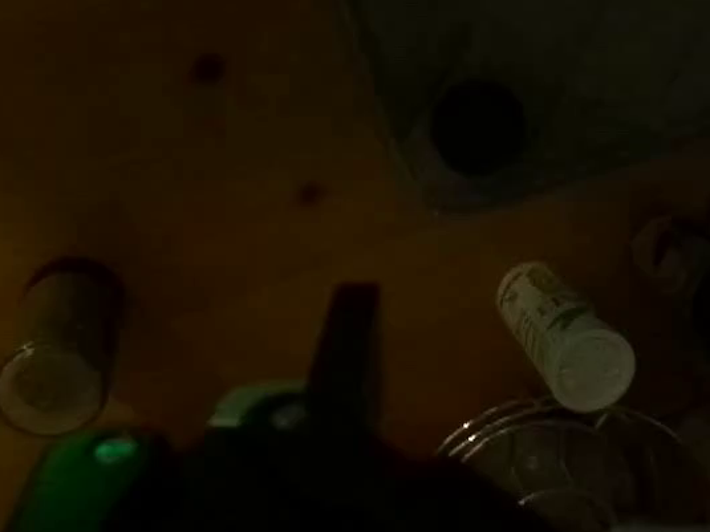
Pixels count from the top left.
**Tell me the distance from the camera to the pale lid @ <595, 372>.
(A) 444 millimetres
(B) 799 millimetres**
A

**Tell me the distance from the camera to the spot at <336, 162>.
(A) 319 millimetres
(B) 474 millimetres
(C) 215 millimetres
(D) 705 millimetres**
B

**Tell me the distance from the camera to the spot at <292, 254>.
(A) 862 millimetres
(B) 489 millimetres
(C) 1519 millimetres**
B

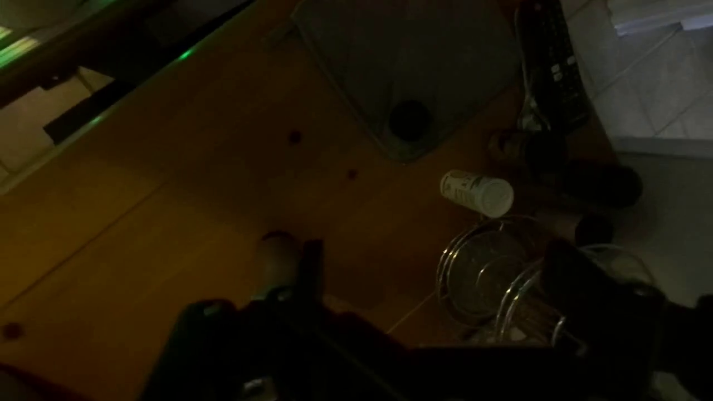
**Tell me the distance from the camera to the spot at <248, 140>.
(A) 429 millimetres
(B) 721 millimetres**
A

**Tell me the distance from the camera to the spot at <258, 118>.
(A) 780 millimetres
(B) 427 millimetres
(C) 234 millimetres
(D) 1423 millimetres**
B

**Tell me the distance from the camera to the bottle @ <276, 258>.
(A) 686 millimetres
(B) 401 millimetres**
B

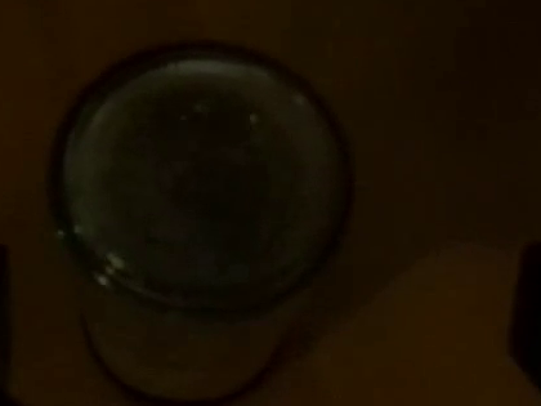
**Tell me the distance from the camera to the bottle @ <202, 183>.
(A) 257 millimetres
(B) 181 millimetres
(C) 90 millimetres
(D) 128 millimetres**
D

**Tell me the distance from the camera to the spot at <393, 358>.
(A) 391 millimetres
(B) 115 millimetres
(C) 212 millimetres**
C

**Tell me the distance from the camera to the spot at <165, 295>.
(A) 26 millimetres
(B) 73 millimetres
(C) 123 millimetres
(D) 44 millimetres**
C

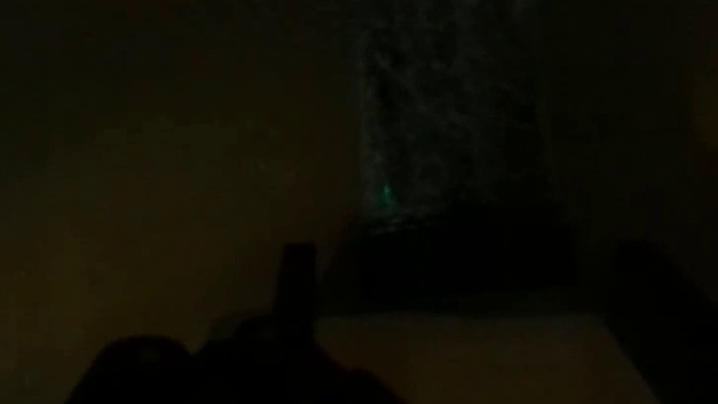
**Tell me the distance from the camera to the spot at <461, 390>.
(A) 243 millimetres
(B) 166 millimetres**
B

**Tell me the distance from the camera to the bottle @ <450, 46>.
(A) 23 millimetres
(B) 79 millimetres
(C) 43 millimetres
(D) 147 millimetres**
D

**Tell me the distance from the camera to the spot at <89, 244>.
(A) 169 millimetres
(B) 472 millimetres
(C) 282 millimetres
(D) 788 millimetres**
A

